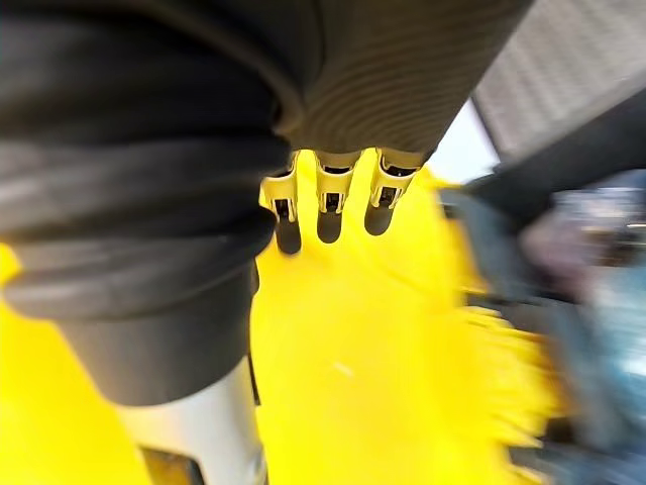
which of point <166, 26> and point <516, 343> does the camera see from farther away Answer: point <516, 343>
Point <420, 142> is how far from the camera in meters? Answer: about 0.089 metres
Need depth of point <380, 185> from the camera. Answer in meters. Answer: about 0.146 metres
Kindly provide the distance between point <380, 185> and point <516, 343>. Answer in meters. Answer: about 0.225 metres
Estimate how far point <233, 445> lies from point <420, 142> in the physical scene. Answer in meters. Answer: about 0.093 metres
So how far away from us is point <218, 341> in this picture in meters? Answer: about 0.062 metres
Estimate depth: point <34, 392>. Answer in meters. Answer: about 0.139 metres
